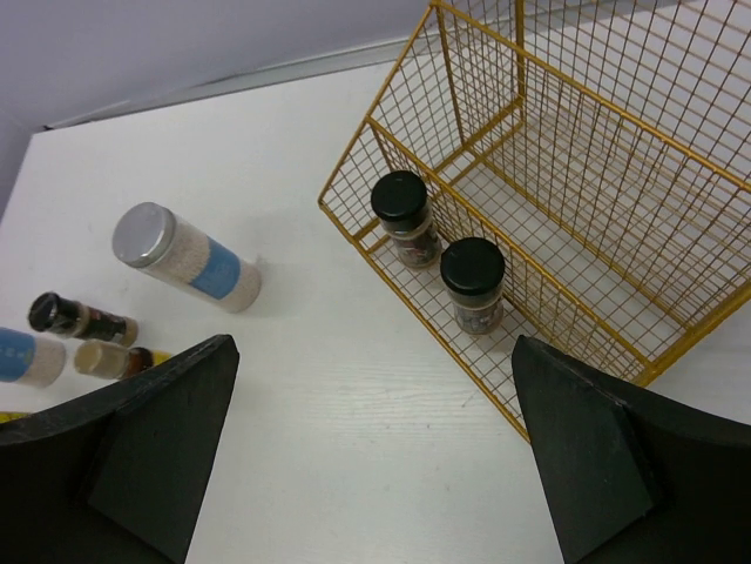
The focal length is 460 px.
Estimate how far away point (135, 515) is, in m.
0.089
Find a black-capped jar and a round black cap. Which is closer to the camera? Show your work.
Black-capped jar: at (400, 205), depth: about 32.3 cm
Round black cap: at (473, 264), depth: about 29.2 cm
Compare the depths: 29.2 < 32.3
Answer: round black cap
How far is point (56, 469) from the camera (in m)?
0.068
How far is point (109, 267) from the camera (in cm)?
59.9
